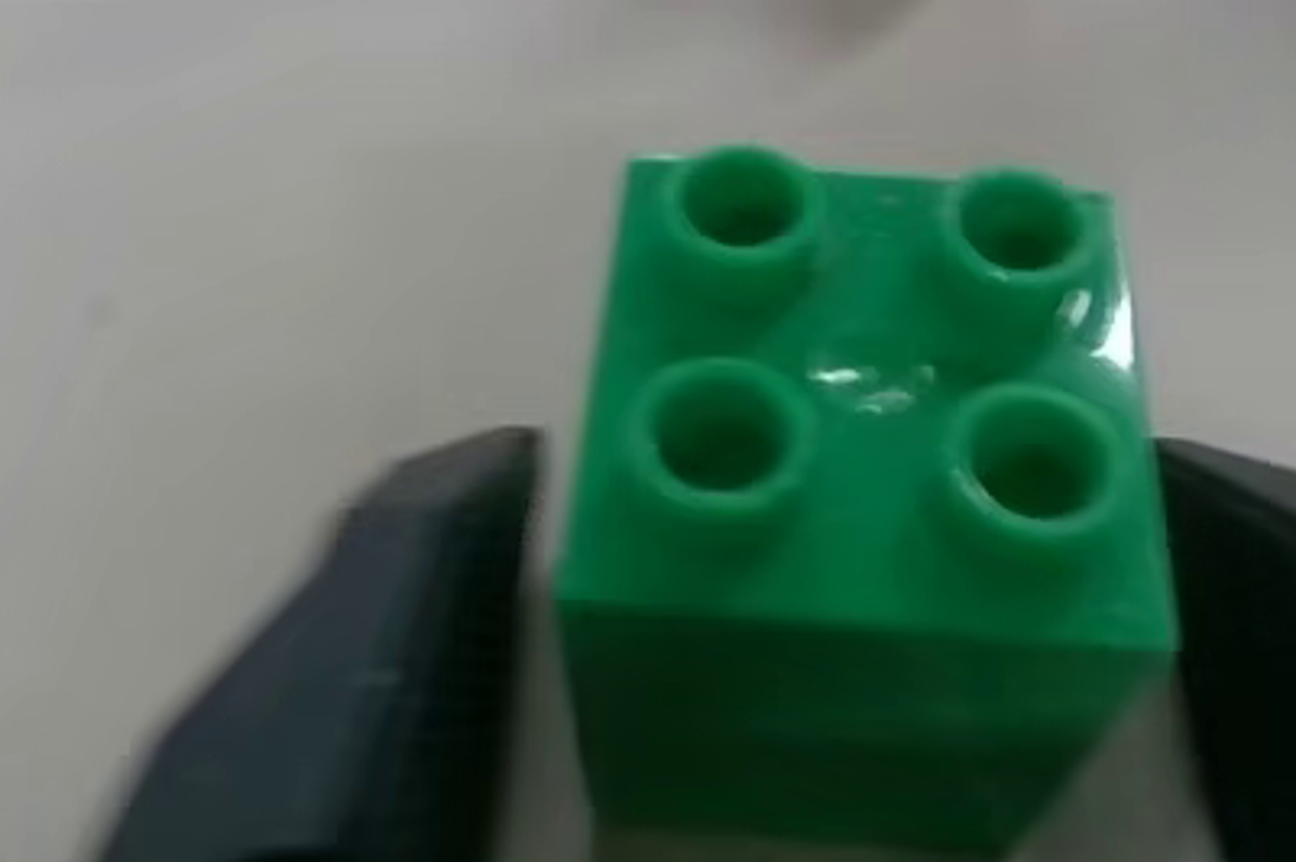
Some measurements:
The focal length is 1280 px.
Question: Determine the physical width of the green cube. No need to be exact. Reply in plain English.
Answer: About 34 millimeters, judging by the image.

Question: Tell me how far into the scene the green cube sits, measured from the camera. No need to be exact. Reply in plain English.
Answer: Somewhere near 72 millimeters.

